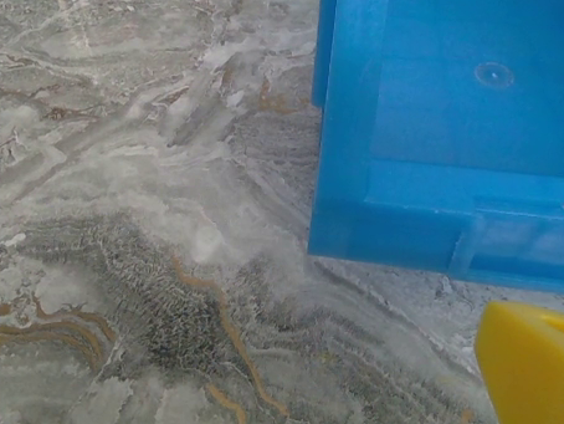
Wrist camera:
fingertips to the bright blue three-compartment plastic bin at pixel x=466, y=67 along approach axis: 151 millimetres
sideways and up-down TCP shift to the bright blue three-compartment plastic bin at pixel x=466, y=67: Right 109 millimetres; up 8 millimetres
